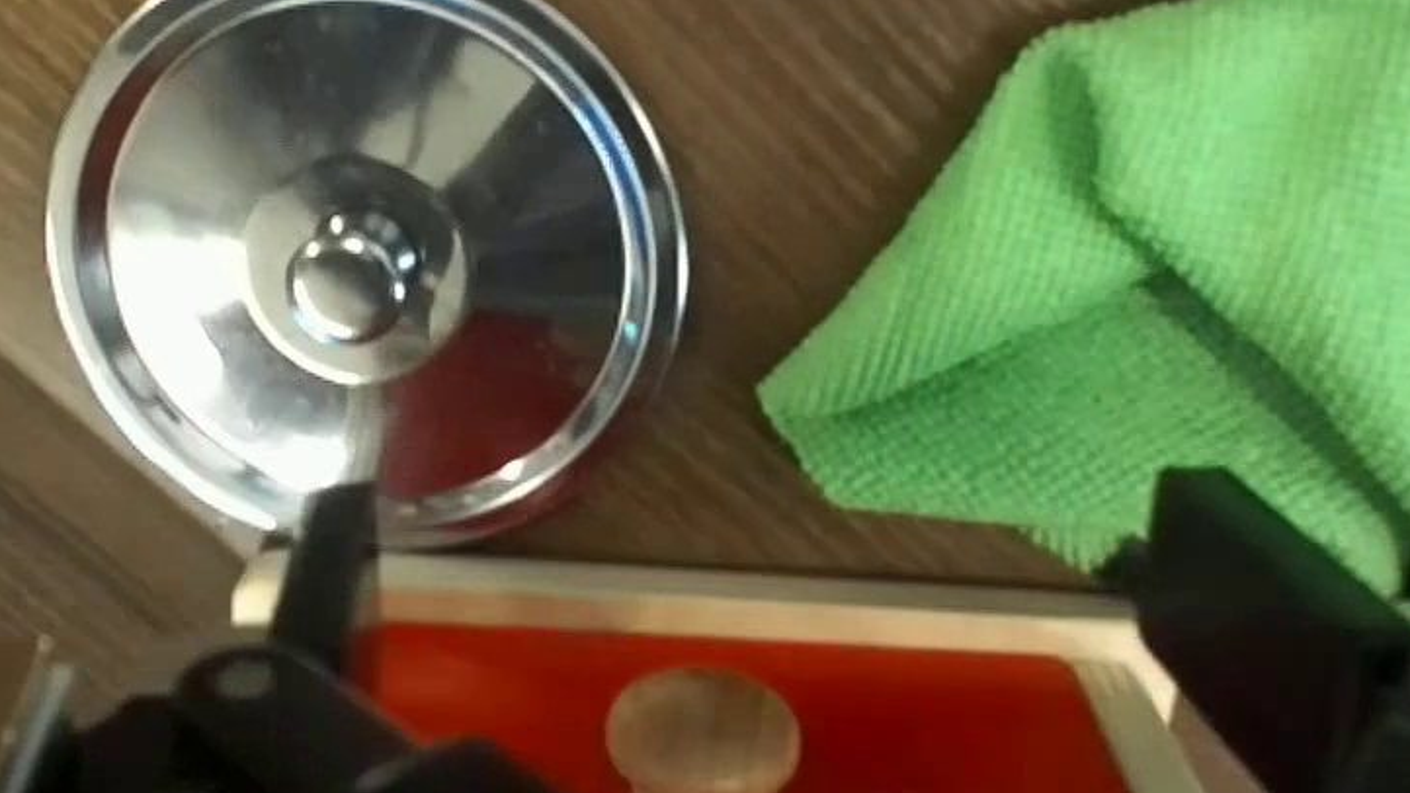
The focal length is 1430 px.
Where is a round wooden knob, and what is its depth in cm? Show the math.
Location: (704, 739)
Edges: (621, 778), (801, 734)
Size in pixels = √((801 − 621)² + (778 − 734)²) = 185 px
Physical size ≈ 2.3 cm
Distance = focal length × physical size / size in pixels = 1430 × 2.3 / 185 = 17.8 cm
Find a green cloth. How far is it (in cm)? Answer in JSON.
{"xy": [1387, 256], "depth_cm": 17.7}
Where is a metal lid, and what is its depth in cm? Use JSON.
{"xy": [362, 237], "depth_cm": 21.8}
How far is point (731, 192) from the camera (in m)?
0.212
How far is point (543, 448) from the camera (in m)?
0.229
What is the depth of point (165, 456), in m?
0.239
